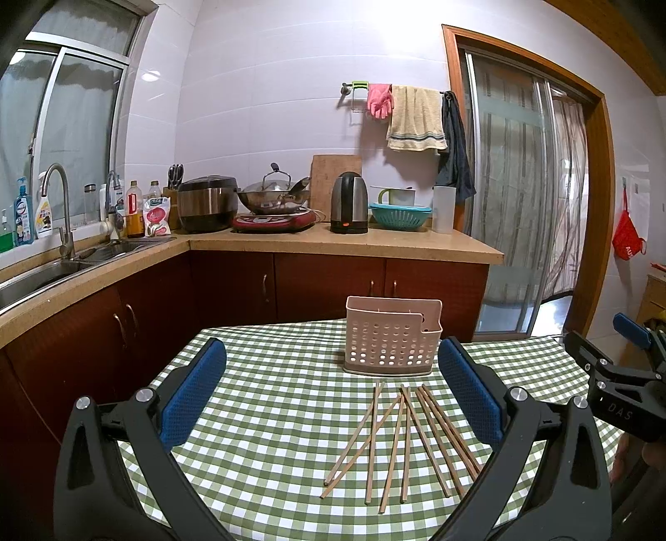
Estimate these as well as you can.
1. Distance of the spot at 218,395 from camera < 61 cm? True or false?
True.
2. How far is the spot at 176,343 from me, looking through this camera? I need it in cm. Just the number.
80
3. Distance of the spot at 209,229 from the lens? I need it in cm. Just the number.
99
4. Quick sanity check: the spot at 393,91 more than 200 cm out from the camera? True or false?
False.
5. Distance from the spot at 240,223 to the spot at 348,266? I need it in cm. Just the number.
46
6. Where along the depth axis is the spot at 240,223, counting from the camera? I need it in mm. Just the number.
948
